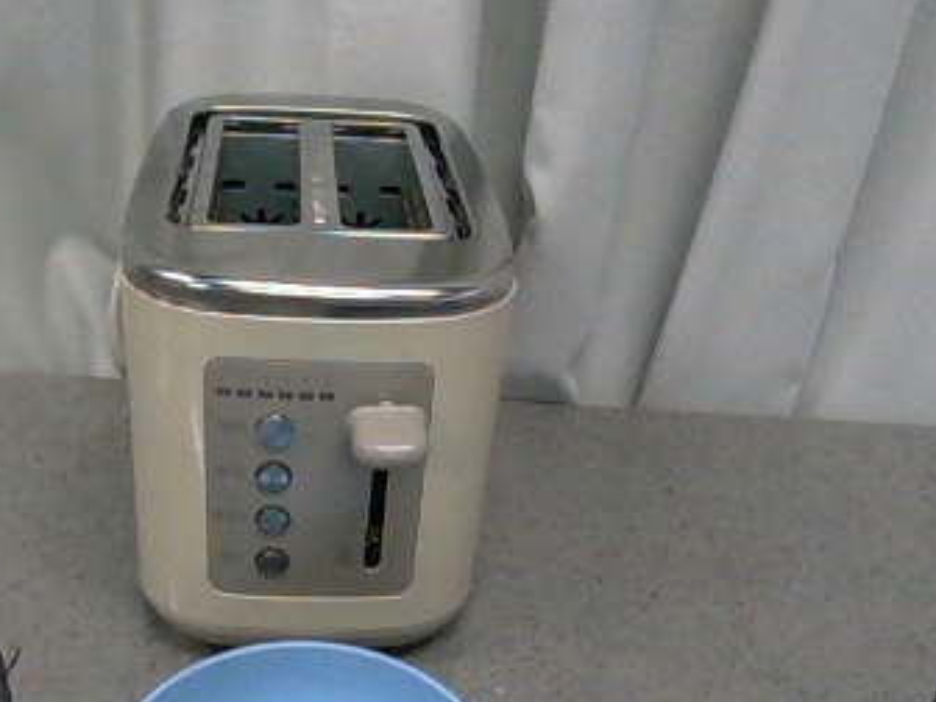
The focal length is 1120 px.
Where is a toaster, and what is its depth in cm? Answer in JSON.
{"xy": [316, 279], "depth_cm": 39.2}
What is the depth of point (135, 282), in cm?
40.6
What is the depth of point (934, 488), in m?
0.654
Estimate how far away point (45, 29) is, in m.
0.599
